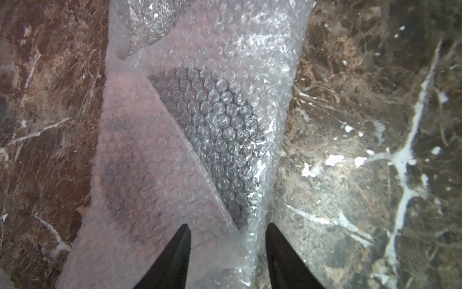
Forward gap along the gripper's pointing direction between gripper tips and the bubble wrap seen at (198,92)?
Roughly 6.8 cm.
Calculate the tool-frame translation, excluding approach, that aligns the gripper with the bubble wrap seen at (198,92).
Left by 2.3 cm / up by 6.1 cm.
